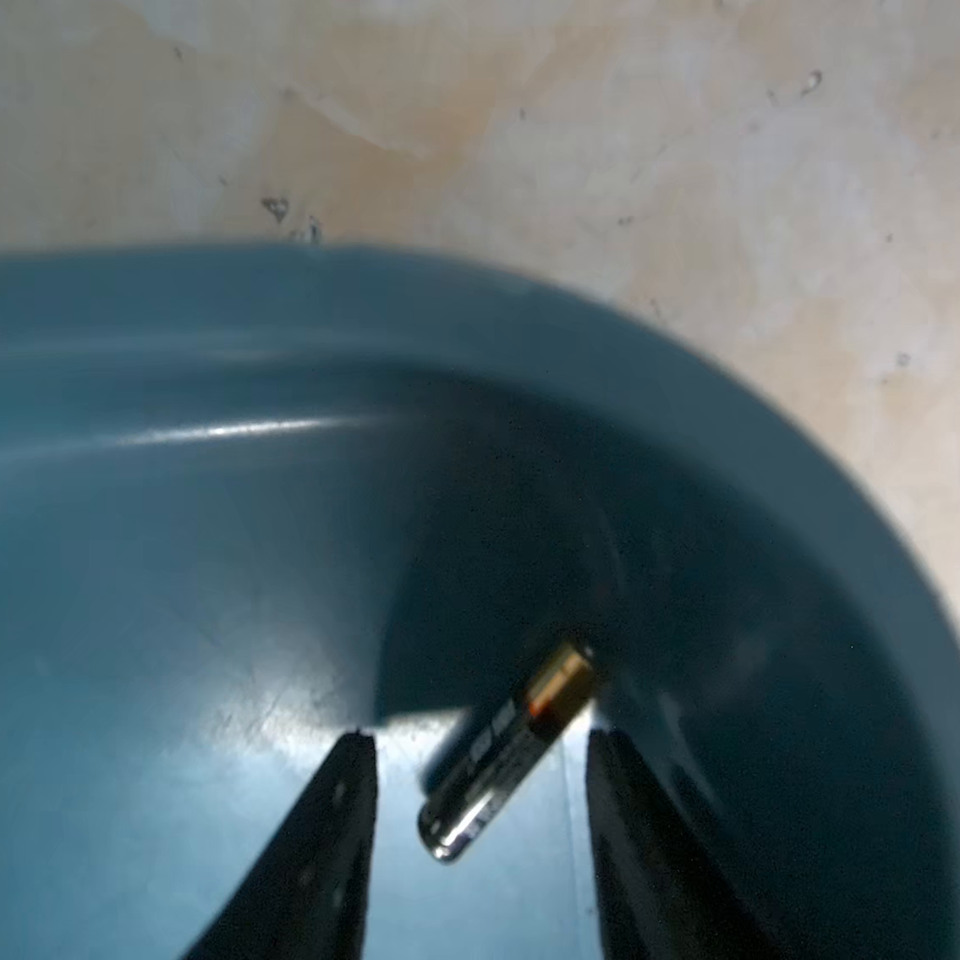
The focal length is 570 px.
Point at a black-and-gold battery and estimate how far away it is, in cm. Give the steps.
Location: (522, 729)
Edges: (422, 841), (580, 650)
Size in pixels = sqrt((580 - 422)**2 + (841 - 650)**2) = 248 px
True size ~ 4.6 cm
Distance = focal length * true size / size in pixels = 570 * 4.6 / 248 = 10.6 cm
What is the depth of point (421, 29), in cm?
9.0
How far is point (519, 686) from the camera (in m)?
0.107
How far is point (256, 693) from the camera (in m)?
0.104
